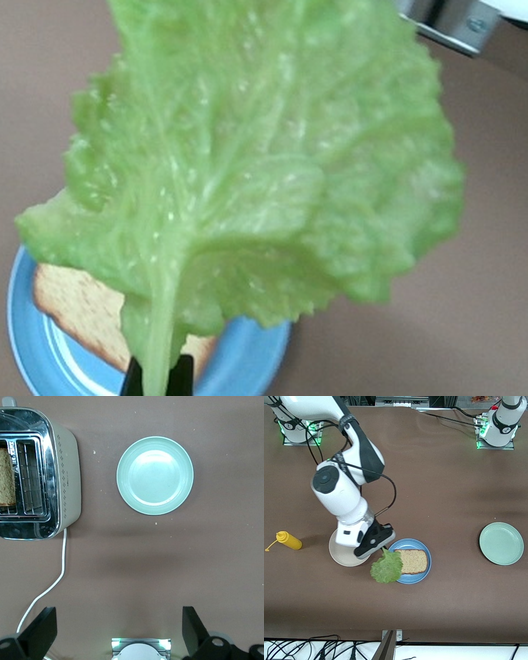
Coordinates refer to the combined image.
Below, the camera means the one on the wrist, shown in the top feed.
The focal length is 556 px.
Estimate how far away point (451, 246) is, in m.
0.377
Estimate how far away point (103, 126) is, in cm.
14.4
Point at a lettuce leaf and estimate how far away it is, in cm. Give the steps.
Location: (255, 156)
Endpoints: (30, 251), (403, 19)
Size in the image = sqrt((403 - 30)^2 + (251 - 19)^2) = 439 px
Actual size ≈ 11.5 cm
Distance = focal length * actual size / size in the image = 556 * 11.5 / 439 = 14.6 cm
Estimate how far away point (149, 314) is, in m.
0.140
